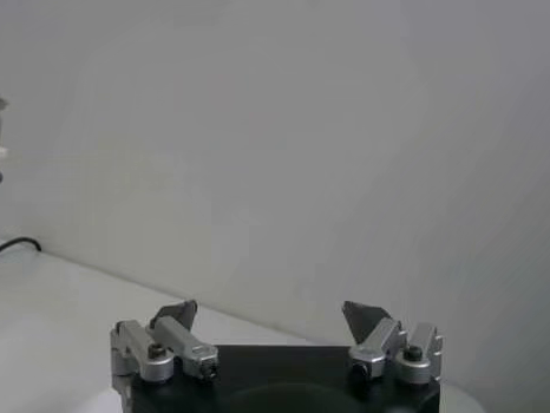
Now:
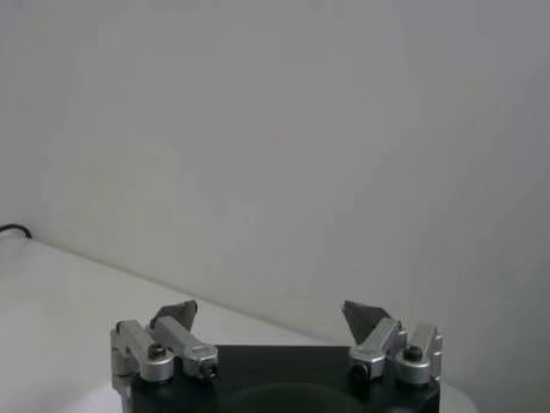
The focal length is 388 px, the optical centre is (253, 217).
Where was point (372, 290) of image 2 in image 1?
[374, 294]
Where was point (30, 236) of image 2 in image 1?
[39, 249]
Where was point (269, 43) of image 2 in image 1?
[268, 58]
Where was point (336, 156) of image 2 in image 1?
[335, 164]
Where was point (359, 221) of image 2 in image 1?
[359, 226]
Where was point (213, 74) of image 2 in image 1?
[215, 89]
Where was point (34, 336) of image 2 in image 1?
[45, 342]
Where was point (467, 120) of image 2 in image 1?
[460, 127]
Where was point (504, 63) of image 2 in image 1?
[492, 71]
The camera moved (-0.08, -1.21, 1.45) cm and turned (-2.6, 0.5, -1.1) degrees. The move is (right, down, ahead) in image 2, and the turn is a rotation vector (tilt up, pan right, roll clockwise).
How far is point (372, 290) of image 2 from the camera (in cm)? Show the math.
Match in image 1: (374, 294)
Lens distortion: small
With the camera's turn undone = (374, 294) rotated by (2.6, -0.5, 1.1) degrees = (368, 278)
Disparity in y = 278 - 290 = -12 px
Pixels from centre = 278 - 217 = 61 px
Depth = (focal length * move down - pixels from centre * move ahead) / disparity = (388 * (-1.21) - 61 * 1.45) / (-12) = (-469.48 - 88.45) / (-12) = -557.93 / (-12) = 46.5 cm
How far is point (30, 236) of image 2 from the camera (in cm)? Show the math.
Match in image 1: (39, 249)
Lens distortion: small
With the camera's turn undone = (39, 249) rotated by (2.6, -0.5, 1.1) degrees = (35, 227)
Disparity in y = 227 - 236 = -9 px, too small to triangulate
Depth: about 58.4 cm
